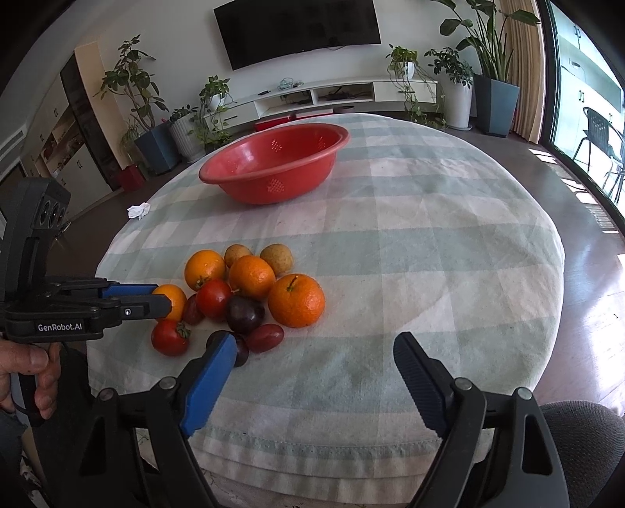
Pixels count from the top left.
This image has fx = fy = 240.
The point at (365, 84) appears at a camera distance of 62.6 in.
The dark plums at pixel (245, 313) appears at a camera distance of 6.3 in.
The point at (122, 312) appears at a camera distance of 5.1 in.
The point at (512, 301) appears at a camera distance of 5.4 in.
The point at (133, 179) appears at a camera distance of 79.4 in.
